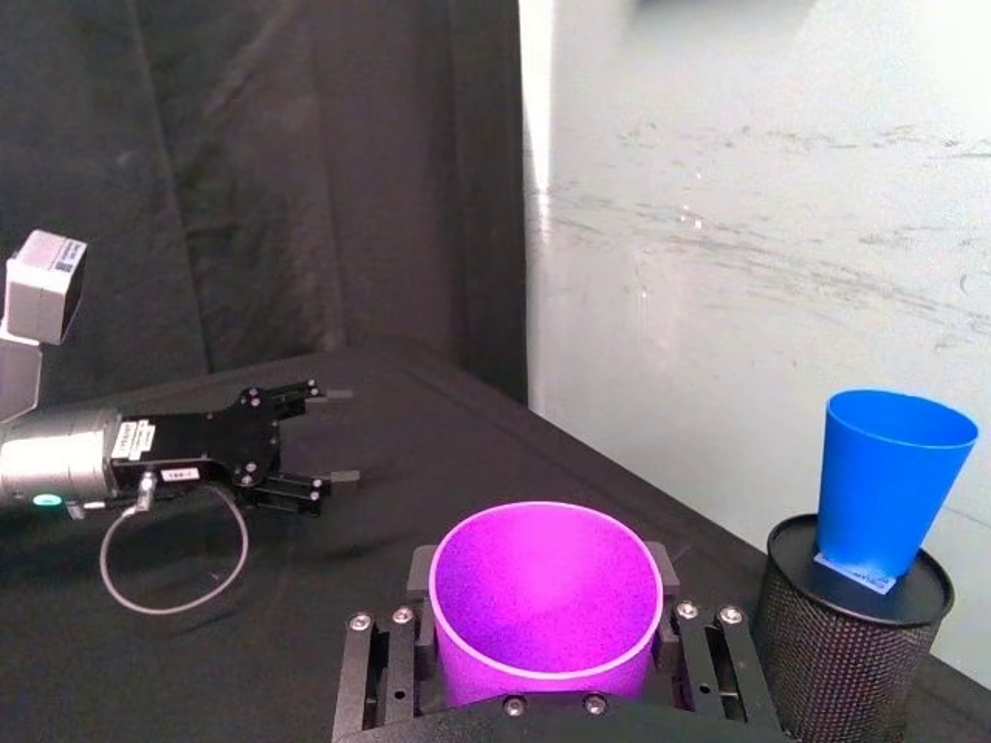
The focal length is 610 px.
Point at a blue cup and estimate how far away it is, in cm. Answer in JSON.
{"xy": [895, 449], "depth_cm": 27.3}
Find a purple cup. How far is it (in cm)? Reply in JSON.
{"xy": [545, 588], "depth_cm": 16.5}
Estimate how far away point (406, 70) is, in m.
0.81
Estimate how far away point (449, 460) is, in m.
0.60
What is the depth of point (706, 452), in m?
0.85
